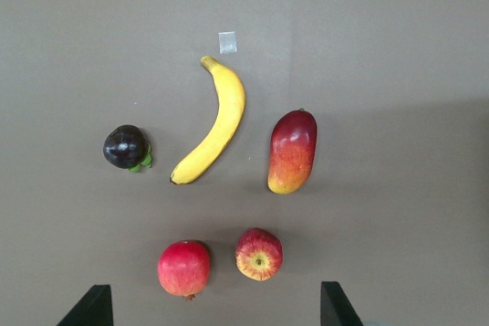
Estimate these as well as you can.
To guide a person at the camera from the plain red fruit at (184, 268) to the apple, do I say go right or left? right
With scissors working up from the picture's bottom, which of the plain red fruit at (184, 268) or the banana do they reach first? the plain red fruit
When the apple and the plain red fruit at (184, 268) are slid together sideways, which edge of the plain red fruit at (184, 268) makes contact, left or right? right
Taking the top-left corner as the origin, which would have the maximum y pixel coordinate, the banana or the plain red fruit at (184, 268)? the plain red fruit
